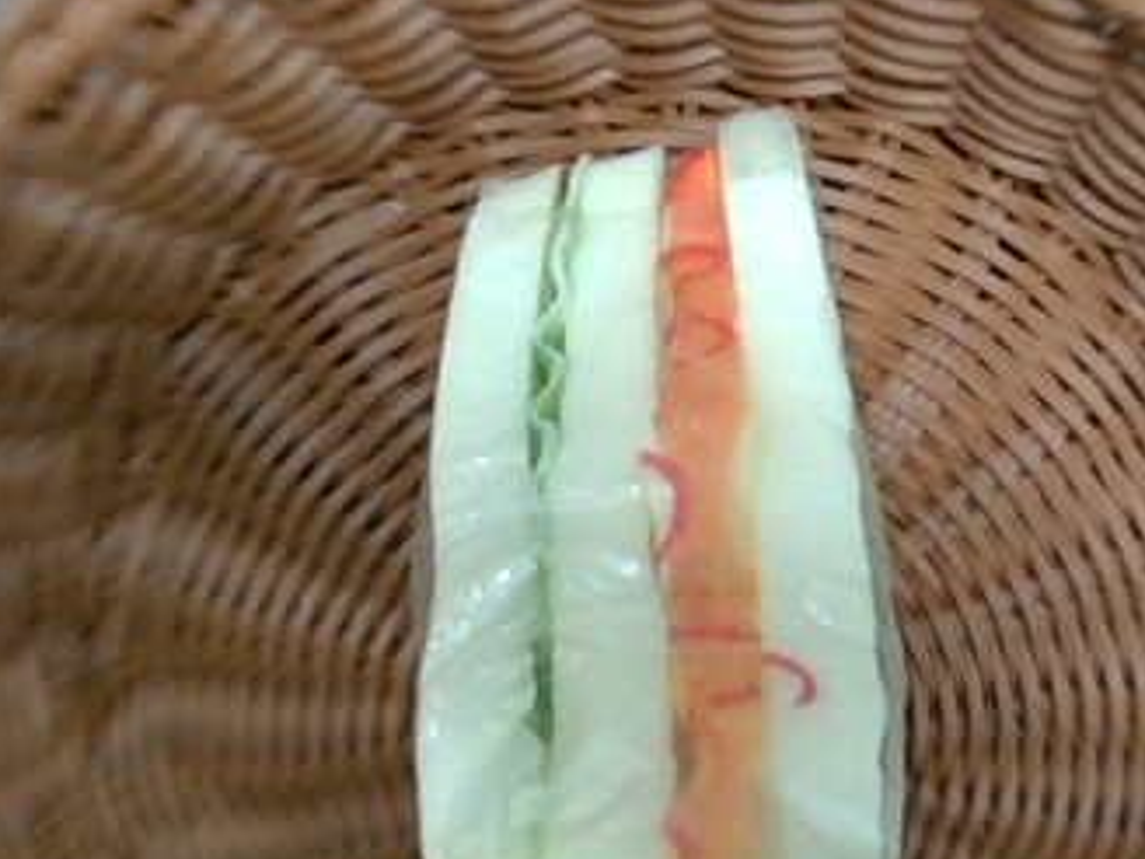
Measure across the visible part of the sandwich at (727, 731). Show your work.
Actual size ~ 5.1 cm
Opposite edges: (417, 731), (902, 731)
Size in the image = 902 - 417 = 485 px
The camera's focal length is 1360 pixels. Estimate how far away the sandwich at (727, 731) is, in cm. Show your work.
Distance from the camera = focal length * actual size / size in the image = 1360 * 5.1 / 485 = 14.3 cm
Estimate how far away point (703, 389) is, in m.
0.15
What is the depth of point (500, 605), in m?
0.14
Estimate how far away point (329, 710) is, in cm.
24.9
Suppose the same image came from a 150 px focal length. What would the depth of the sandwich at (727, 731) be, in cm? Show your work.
Distance from the camera = focal length * actual size / size in the image = 150 * 5.1 / 485 = 1.6 cm
